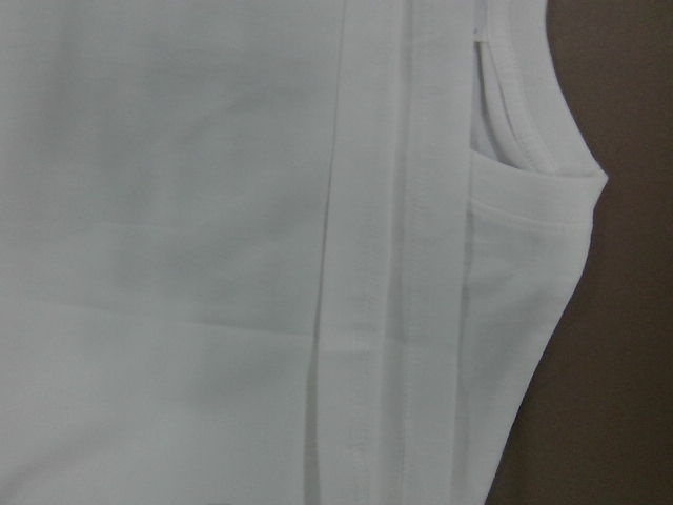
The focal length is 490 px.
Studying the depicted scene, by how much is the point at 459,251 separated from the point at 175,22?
6.90 inches

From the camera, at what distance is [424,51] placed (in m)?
0.227

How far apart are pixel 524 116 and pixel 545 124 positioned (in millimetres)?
10

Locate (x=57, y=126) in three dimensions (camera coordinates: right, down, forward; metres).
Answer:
(-0.136, -0.060, 0.236)

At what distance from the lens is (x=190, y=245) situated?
0.745 feet

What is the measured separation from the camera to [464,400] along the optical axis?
216mm

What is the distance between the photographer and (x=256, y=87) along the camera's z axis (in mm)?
232

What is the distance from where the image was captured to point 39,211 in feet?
0.761

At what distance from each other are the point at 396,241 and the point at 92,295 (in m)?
0.144

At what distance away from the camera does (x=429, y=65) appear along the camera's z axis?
0.227m

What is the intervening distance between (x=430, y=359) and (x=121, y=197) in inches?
6.39

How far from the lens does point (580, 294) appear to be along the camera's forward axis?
0.717ft

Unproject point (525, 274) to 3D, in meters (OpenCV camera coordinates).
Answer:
(0.084, 0.010, 0.219)

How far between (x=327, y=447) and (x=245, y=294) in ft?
0.254

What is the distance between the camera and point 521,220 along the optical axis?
0.726 ft

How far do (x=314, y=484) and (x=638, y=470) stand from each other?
142 millimetres

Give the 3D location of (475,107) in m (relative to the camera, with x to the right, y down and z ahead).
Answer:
(0.064, -0.066, 0.225)

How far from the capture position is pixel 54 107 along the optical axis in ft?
0.777
